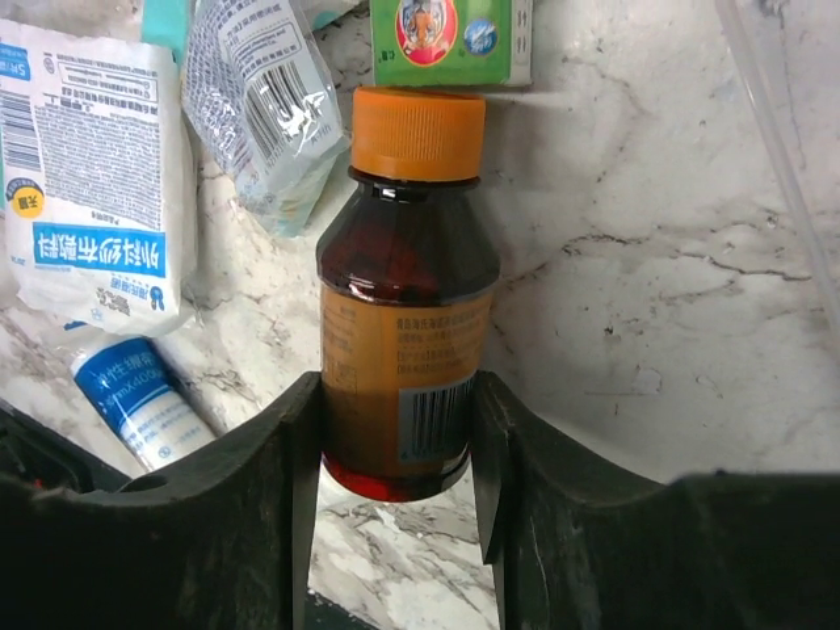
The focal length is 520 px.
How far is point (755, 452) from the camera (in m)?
0.123
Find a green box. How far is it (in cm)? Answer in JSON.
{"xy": [448, 33], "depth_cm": 10.5}
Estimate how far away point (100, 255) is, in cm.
19.8
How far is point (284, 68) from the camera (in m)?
0.122
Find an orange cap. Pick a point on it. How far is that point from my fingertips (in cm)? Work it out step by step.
Where the fingertips would meet: at (398, 381), depth ≈ 14.9 cm
Orange cap: at (419, 137), depth ≈ 10.1 cm
Forward = object depth - fingertip depth = 10.1 - 14.9 = -4.8 cm
Right of the fingertips ≈ 0.6 cm
Down from the fingertips ≈ -5.3 cm
Total distance = √(forward² + right² + down²) = √((-4.8)² + 0.6² + (-5.3)²) = 7.2 cm
